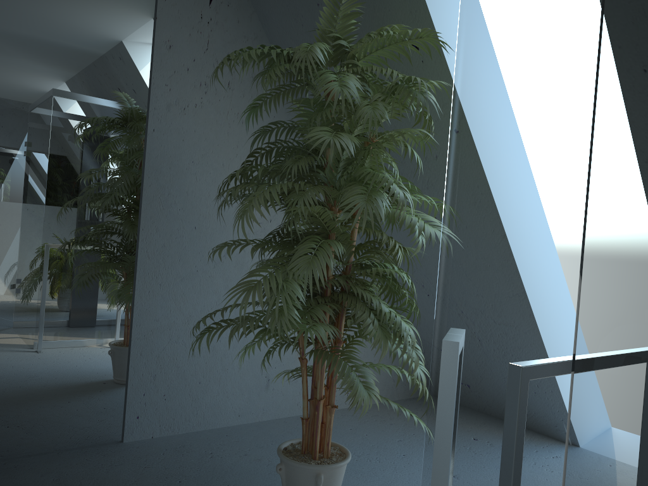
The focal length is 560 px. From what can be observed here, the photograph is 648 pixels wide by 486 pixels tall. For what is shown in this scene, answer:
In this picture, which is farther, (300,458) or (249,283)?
(300,458)

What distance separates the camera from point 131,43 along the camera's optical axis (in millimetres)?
2689

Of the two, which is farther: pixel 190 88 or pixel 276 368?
pixel 276 368

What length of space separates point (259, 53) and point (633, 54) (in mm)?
1572

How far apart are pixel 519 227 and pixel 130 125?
256cm

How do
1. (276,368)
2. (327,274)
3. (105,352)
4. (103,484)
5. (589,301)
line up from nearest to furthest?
(589,301) → (327,274) → (103,484) → (105,352) → (276,368)

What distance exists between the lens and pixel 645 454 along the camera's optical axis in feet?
1.41

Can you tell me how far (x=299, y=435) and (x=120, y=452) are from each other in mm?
922

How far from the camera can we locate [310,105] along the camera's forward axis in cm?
198

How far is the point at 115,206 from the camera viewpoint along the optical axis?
2.68 metres

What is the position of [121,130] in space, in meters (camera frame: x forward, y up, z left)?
(2.68, 0.54, 0.97)

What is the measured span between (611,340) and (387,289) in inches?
72.2

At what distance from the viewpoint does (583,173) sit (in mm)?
446

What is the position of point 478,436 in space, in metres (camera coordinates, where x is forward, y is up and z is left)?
(0.47, -0.16, -0.13)

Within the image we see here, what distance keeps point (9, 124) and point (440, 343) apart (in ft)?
8.11

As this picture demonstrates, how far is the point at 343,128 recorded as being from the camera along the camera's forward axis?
2.03 m

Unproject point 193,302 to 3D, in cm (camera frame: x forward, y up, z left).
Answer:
(294, -31, 68)

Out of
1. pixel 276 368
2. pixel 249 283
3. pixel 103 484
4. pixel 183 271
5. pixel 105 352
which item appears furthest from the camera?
pixel 276 368

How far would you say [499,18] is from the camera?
467 millimetres

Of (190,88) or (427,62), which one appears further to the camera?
(190,88)

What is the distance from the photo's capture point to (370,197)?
1759 millimetres

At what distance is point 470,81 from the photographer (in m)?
0.47

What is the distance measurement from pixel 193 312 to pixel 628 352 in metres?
2.68
